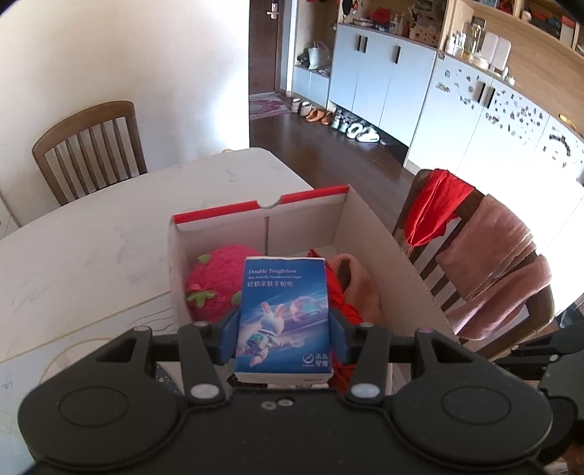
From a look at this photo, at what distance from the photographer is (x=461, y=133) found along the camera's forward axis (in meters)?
1.406

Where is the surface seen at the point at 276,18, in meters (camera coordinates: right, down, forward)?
(-0.154, -2.324, 2.197)

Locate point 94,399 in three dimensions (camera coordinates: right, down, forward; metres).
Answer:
(-0.049, 0.039, 0.045)

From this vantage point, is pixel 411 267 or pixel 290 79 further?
pixel 290 79

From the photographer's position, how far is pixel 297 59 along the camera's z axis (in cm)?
249.0

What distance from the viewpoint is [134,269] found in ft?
1.095

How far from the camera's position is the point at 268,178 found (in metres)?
0.490

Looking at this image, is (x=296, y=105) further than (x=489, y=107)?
Yes

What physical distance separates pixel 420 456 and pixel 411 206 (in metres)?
0.623

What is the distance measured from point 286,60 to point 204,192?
2.771 metres

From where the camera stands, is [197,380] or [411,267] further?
[411,267]

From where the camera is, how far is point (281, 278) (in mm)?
148

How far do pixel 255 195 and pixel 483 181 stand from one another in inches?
63.95

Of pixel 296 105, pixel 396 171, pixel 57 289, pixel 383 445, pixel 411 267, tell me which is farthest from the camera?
pixel 296 105

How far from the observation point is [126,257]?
1.135ft

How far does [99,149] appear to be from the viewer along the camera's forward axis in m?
0.850

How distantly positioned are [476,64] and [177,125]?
1759mm

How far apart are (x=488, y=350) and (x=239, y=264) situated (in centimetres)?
59.0

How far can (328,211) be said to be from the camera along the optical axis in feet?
1.102

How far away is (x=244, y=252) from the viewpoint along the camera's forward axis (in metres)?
0.263

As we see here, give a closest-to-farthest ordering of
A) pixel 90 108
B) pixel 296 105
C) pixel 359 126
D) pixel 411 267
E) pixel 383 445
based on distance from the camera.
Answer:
1. pixel 383 445
2. pixel 411 267
3. pixel 90 108
4. pixel 359 126
5. pixel 296 105

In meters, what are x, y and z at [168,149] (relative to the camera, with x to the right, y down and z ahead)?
(-0.562, -0.410, 1.117)

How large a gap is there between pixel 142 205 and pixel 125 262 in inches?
4.85
